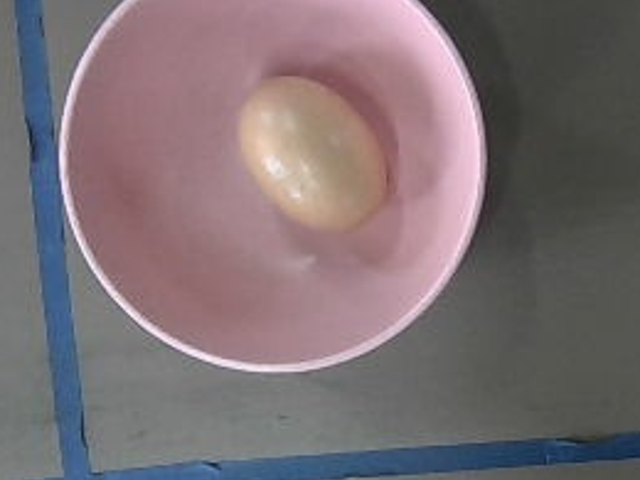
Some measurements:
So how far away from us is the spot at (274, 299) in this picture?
397 millimetres.
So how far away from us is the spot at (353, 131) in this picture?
399 millimetres.
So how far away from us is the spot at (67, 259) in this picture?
428 millimetres.
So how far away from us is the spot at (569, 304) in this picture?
406 millimetres.
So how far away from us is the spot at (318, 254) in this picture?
409 millimetres.
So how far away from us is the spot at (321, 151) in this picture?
397 millimetres.
